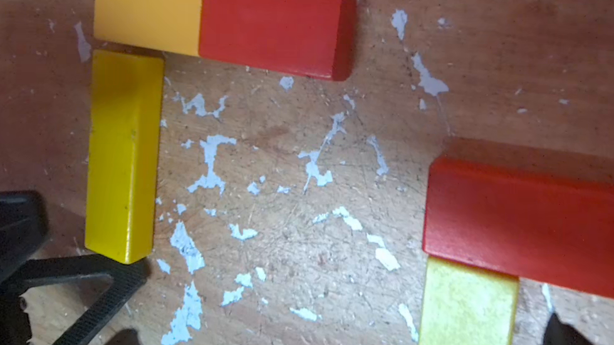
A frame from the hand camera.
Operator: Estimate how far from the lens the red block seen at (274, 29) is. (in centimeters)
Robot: It's roughly 15.7 cm from the lens.
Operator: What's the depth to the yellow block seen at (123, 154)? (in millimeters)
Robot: Maybe 194 mm.
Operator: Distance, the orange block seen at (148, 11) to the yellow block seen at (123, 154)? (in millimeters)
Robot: Just about 62 mm.
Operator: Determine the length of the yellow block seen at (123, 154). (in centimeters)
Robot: close to 9.1 cm
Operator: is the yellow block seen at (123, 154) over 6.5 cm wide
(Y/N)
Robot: N
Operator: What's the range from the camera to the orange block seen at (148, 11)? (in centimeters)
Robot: 18.0 cm or so.
